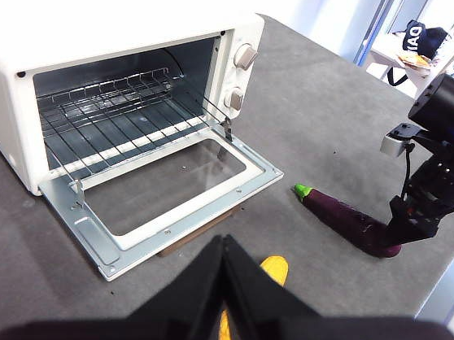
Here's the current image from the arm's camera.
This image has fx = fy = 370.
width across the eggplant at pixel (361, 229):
4.3 centimeters
